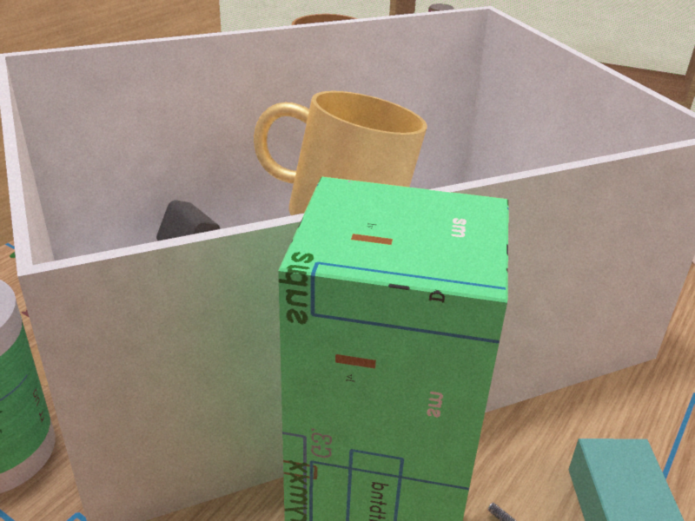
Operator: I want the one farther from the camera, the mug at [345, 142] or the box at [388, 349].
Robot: mug
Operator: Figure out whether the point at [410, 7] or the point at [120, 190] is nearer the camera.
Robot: point at [120, 190]
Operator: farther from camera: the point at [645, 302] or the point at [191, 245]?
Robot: point at [645, 302]
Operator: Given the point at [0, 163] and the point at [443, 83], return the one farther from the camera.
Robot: point at [0, 163]
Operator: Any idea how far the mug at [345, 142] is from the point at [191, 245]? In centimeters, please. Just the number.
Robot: 19.4
